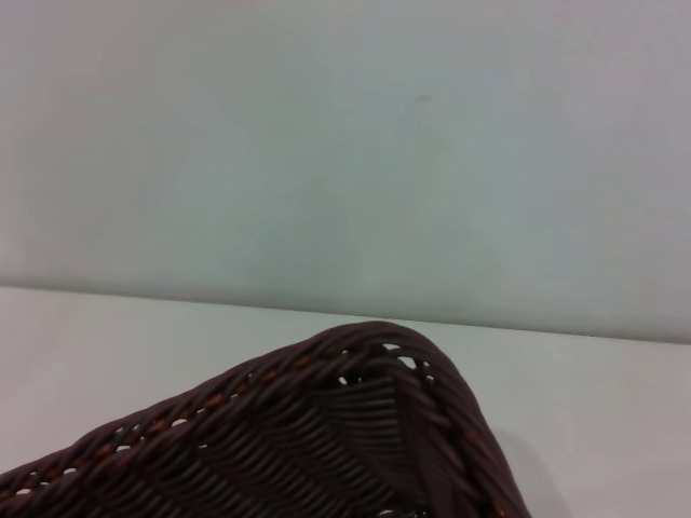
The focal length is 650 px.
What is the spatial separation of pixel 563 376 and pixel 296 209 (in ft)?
0.68

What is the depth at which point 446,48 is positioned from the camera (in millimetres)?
337

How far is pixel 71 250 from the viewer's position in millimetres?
514

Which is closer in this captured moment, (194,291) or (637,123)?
(637,123)

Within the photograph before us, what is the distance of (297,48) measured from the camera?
0.35 meters

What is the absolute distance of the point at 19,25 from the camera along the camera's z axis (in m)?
0.37

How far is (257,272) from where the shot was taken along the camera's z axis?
496mm

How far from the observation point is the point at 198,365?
46.7cm

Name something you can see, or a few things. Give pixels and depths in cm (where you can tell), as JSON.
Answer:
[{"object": "black basket", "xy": [325, 433]}, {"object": "pale wall", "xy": [346, 151], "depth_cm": 39.5}]

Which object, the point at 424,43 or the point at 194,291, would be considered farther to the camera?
the point at 194,291

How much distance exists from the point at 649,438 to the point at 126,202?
1.217ft

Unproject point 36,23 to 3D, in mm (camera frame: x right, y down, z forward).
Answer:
(-177, -133, 369)

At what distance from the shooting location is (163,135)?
0.41 metres

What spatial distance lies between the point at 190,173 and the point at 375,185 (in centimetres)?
12.2

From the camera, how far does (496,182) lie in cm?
39.6

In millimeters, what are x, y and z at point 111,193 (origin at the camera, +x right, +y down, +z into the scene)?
(-168, -47, 458)

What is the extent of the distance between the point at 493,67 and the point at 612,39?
5.8 centimetres
